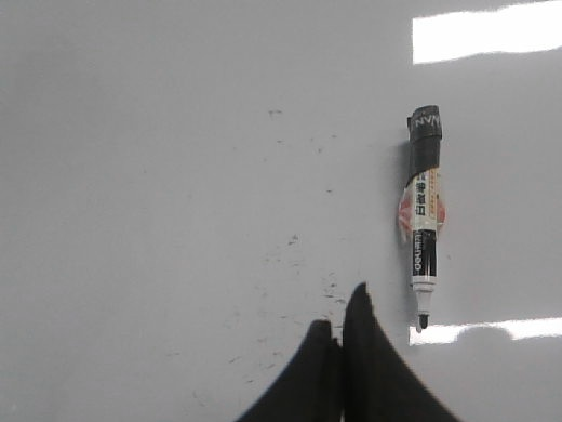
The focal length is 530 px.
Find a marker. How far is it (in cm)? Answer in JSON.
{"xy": [424, 123], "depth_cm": 32.9}
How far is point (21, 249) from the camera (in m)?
0.356
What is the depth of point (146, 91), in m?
0.380
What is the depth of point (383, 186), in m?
0.352
